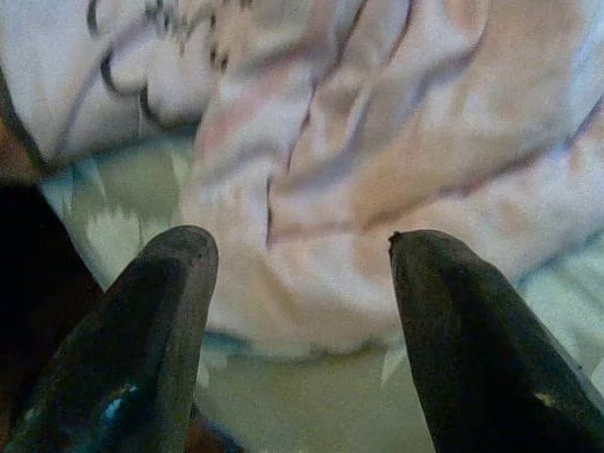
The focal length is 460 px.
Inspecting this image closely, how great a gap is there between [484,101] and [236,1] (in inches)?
4.25

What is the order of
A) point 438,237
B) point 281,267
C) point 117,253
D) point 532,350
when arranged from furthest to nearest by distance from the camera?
point 117,253 → point 281,267 → point 438,237 → point 532,350

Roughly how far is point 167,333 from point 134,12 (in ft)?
0.57

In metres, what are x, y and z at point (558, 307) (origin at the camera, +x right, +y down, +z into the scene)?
(0.105, 0.033, 0.188)

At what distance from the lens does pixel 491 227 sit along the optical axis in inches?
6.98

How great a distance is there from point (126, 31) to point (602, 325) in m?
0.23

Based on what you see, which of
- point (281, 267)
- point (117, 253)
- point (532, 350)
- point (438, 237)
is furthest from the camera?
point (117, 253)

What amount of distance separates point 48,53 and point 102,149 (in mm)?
46

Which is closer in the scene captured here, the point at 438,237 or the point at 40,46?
the point at 438,237

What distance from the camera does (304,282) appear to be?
171 millimetres

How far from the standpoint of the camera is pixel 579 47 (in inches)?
6.97

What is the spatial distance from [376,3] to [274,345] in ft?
0.47

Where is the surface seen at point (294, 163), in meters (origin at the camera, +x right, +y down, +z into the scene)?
(-0.003, -0.025, 0.178)

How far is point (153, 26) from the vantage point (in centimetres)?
18.7

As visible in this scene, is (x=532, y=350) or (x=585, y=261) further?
(x=585, y=261)

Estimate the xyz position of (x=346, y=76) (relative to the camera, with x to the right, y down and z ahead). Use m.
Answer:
(0.017, -0.059, 0.176)

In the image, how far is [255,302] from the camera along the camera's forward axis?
0.18 metres

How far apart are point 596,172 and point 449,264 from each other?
0.15 m

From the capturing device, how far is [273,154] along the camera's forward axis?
0.584 ft

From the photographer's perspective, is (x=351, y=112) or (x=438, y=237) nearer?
(x=438, y=237)

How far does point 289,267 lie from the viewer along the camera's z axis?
171 millimetres

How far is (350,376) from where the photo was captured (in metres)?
0.18

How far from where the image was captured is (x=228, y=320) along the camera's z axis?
0.18m
